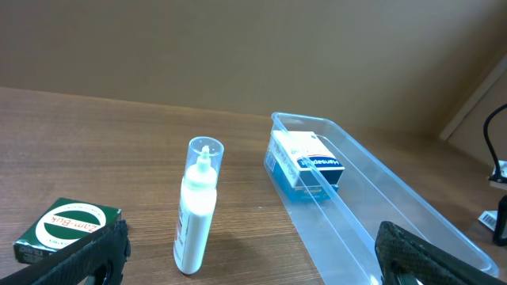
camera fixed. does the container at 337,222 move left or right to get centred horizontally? Left
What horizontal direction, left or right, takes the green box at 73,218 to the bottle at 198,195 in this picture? Right
